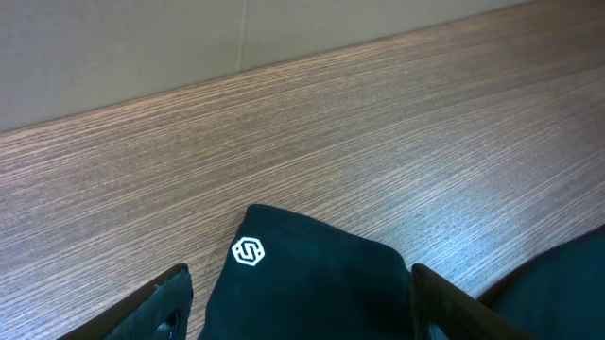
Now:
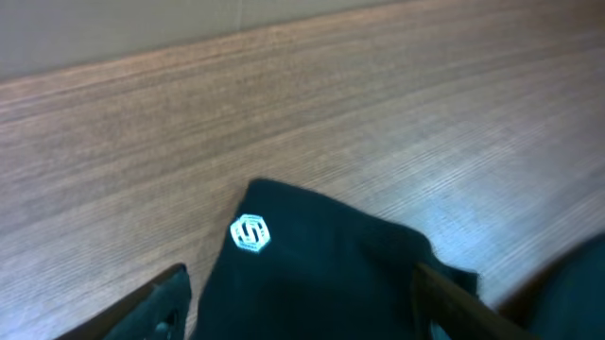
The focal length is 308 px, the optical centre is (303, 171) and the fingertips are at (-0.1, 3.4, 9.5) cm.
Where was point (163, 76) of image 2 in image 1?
[174, 115]
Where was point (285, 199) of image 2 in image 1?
[277, 221]
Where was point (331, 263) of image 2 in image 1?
[316, 275]
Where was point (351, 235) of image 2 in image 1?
[334, 251]
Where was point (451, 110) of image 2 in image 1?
[426, 138]
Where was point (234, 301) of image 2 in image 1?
[235, 307]
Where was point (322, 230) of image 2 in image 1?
[309, 247]
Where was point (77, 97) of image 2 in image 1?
[103, 136]
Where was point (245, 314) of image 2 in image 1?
[244, 319]
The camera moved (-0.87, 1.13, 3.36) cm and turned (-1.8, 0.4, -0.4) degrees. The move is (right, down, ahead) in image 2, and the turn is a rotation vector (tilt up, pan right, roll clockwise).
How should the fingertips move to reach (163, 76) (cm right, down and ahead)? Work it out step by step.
Match in image 1: (174, 115)
Lens distortion: small
Corrected for the turn = (174, 115) rotated by (1.8, -0.4, 0.4) degrees = (171, 104)
Parallax in y = 104 - 76 = 28 px
Pixels from centre = 104 - 171 = -67 px
Depth = (focal length * move down - pixels from centre * move ahead) / parallax = (308 * 1.13 - (-67) * 3.36) / 28 = (348.04 - (-225.12)) / 28 = 573.16 / 28 = 20.5 cm
Right of the camera = (x - centre x) * depth / focal length = (163 - 303) * 20.5 / 308 = -9.3 cm
Down from the camera = (y - centre y) * depth / focal length = (76 - 171) * 20.5 / 308 = -6.3 cm
Offset = (right, down, depth) - fingertips = (-9.3, -6.3, 20.5) - (-0.1, 3.4, 9.5) = (-9.2, -9.7, 11.0) cm
Between the fingers? no
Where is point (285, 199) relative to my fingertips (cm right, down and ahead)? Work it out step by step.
Match in image 1: (277, 221)
Lens distortion: small
Corrected for the turn = (277, 221) rotated by (1.8, -0.4, 0.4) degrees = (275, 211)
Parallax in y = 211 - 199 = 12 px
Pixels from centre = 211 - 171 = 40 px
Depth = (focal length * move down - pixels from centre * move ahead) / parallax = (308 * 1.13 - 40 * 3.36) / 12 = (348.04 - 134.4) / 12 = 213.64 / 12 = 17.8 cm
Right of the camera = (x - centre x) * depth / focal length = (285 - 303) * 17.8 / 308 = -1.0 cm
Down from the camera = (y - centre y) * depth / focal length = (199 - 171) * 17.8 / 308 = 1.6 cm
Offset = (right, down, depth) - fingertips = (-1.0, 1.6, 17.8) - (-0.1, 3.4, 9.5) = (-0.9, -1.8, 8.3) cm
Between the fingers? no
